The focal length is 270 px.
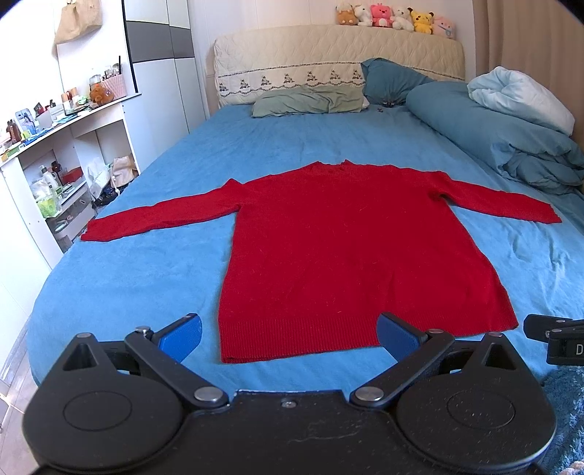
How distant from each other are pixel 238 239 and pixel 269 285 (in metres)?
0.128

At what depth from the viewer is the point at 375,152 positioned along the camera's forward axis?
77.3 centimetres

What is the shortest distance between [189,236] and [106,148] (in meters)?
1.020

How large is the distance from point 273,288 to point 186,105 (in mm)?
1630

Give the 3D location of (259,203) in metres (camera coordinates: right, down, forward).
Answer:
(-0.061, -0.111, 0.556)

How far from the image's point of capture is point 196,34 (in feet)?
4.582

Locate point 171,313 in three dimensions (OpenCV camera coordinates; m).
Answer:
(-0.169, 0.082, 0.357)

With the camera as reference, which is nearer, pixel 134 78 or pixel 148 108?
pixel 134 78

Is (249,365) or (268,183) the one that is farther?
(268,183)

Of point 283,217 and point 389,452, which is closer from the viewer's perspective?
point 389,452

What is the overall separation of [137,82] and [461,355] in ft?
4.610

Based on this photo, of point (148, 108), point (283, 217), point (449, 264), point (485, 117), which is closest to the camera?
point (449, 264)

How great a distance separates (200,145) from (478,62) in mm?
1644

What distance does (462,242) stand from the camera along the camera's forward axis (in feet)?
1.357

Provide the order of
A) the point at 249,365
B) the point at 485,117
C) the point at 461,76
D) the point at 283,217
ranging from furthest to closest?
the point at 461,76 → the point at 485,117 → the point at 283,217 → the point at 249,365

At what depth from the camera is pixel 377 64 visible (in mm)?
1325

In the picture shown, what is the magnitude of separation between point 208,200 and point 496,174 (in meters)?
0.815

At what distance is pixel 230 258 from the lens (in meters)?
0.430

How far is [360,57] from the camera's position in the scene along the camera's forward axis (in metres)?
1.364

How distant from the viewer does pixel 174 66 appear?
1236 millimetres

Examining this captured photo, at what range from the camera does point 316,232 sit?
464 mm

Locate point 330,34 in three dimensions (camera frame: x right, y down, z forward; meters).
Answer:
(0.276, -1.445, 1.305)

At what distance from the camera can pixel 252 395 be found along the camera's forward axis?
2.43 inches
